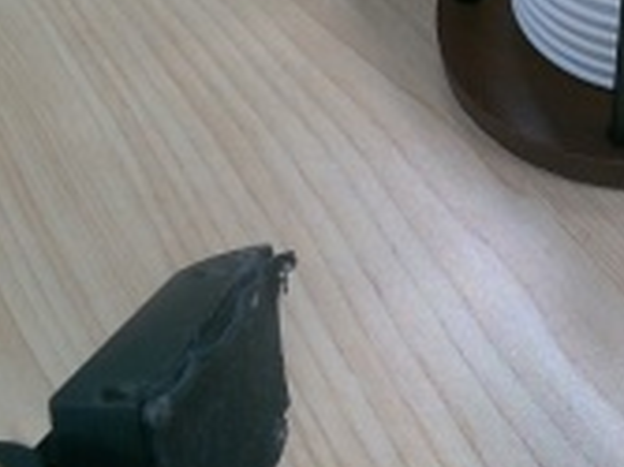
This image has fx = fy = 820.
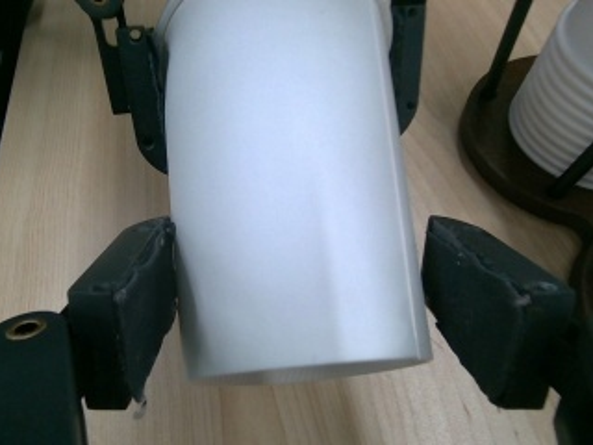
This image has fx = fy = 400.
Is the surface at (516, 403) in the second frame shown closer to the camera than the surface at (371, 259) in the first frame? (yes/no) Yes.
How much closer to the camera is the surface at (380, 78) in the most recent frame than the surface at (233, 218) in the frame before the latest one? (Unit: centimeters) 12.8 centimeters.
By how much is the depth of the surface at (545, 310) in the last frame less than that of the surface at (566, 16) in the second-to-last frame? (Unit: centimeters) 11.7 centimeters.
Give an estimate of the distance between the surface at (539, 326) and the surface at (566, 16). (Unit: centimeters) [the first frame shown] Approx. 7.2 centimeters.
